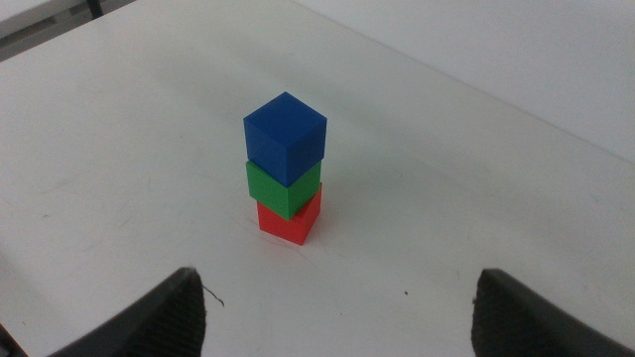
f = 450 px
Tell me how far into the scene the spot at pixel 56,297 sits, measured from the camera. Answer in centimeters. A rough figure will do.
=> 42 centimeters
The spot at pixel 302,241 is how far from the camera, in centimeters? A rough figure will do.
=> 47 centimeters
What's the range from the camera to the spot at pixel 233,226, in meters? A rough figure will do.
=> 0.48 meters
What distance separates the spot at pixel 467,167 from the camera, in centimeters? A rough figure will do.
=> 55 centimeters
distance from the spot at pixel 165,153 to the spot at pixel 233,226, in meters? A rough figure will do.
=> 0.14 meters
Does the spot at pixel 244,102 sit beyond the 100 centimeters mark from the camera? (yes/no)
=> No
